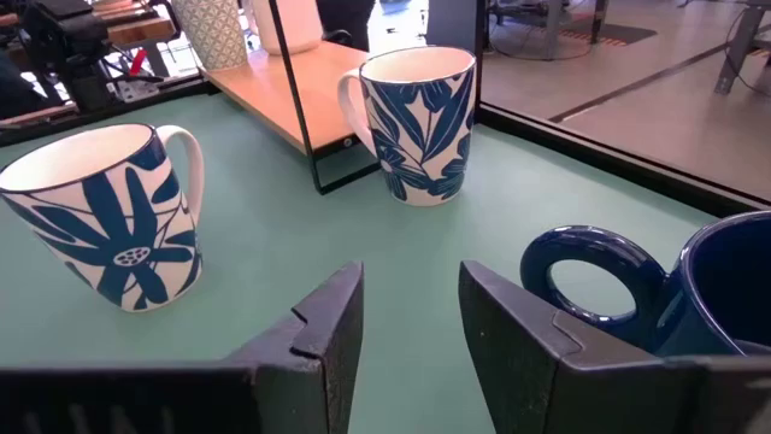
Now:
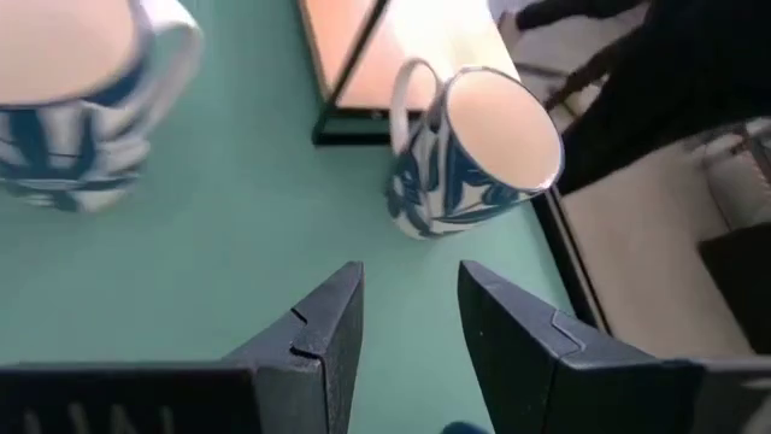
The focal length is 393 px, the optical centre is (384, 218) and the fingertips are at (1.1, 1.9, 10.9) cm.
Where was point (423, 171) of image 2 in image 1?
[384, 131]
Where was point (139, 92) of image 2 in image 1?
[162, 162]
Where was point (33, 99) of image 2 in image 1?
[97, 171]
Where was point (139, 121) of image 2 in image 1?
[175, 190]
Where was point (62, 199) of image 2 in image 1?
[147, 281]
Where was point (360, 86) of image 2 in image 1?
[320, 126]
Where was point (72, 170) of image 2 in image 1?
[141, 236]
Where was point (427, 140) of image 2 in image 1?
[369, 107]
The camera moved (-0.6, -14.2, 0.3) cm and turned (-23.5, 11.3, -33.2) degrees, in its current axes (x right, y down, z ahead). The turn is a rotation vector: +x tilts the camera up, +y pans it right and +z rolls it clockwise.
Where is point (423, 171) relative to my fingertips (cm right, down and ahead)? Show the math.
Match in image 1: (384, 131)
Lens distortion: small
With the camera's turn undone = (384, 131) rotated by (23.5, -11.3, 33.2) degrees = (412, -64)
Shift in y = -64 - 171 = -235 px
Pixels from centre = -64 - 218 = -282 px
Depth = (focal length * move down - pixels from centre * move ahead) / shift = (393 * (-14.2) - (-282) * 0.3) / (-235) = (-5580.6 - (-84.6)) / (-235) = -5496 / (-235) = 23.4 cm
Right of the camera = (x - centre x) * depth / focal length = (423 - 384) * 23.4 / 393 = 2.3 cm
Down from the camera = (y - centre y) * depth / focal length = (171 - 218) * 23.4 / 393 = -2.8 cm
Offset = (right, down, depth) - fingertips = (2.3, -2.8, 23.4) - (1.1, 1.9, 10.9) = (1.2, -4.7, 12.5) cm
Between the fingers? no
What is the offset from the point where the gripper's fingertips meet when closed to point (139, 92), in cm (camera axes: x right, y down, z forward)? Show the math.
Match in image 1: (162, 162)
Lens distortion: small
With the camera's turn undone = (162, 162) rotated by (23.5, -11.3, 33.2) degrees = (128, -245)
Shift in y = -245 - 92 = -337 px
Pixels from centre = -245 - 218 = -463 px
Depth = (focal length * move down - pixels from centre * move ahead) / shift = (393 * (-14.2) - (-463) * 0.3) / (-337) = (-5580.6 - (-138.9)) / (-337) = -5441.7 / (-337) = 16.1 cm
Right of the camera ≈ -10.2 cm
Down from the camera ≈ -5.2 cm
Offset = (right, down, depth) - fingertips = (-10.2, -5.2, 16.1) - (1.1, 1.9, 10.9) = (-11.3, -7.1, 5.2) cm
Between the fingers? no
